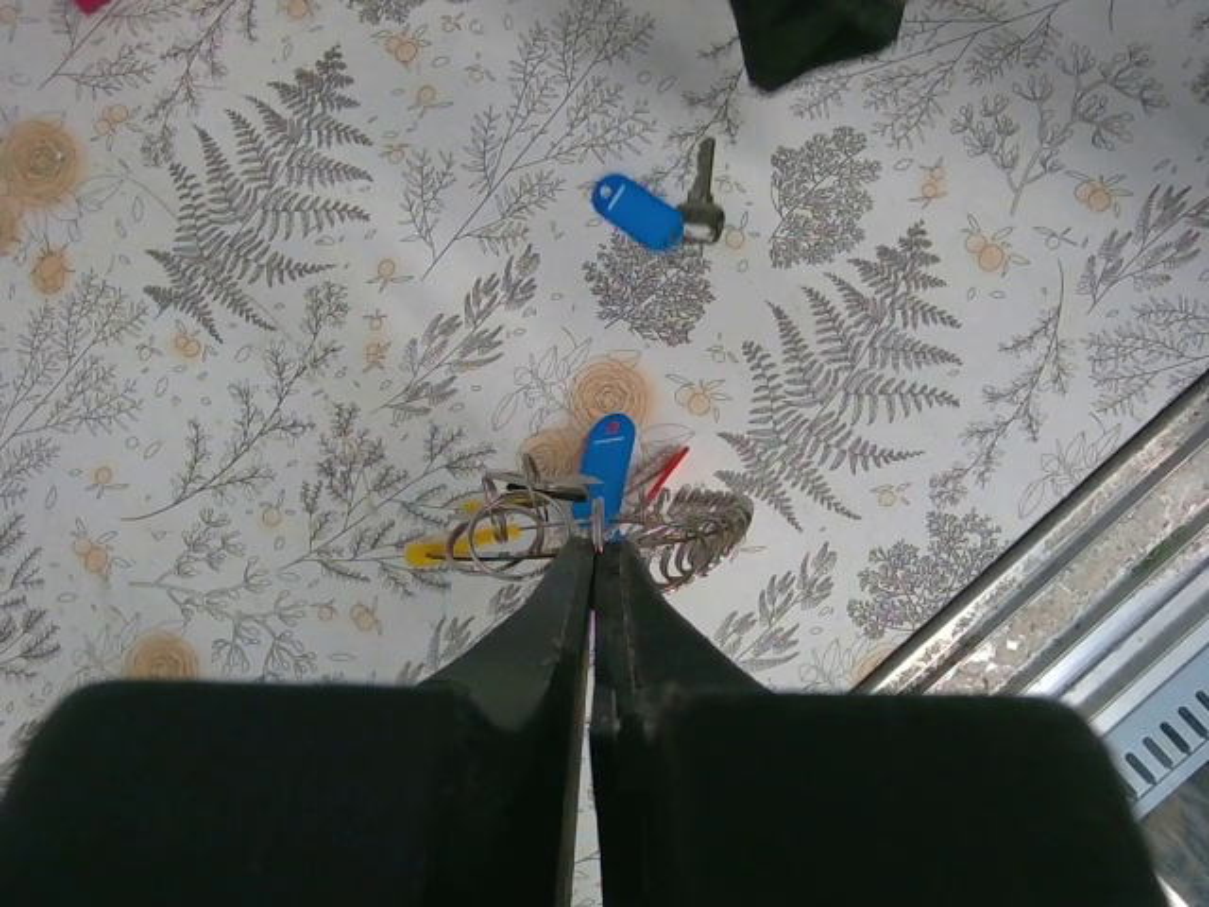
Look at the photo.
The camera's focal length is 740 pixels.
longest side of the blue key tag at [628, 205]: 50 mm
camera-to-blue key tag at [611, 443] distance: 340 mm
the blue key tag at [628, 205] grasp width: 22 mm
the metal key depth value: 352 mm
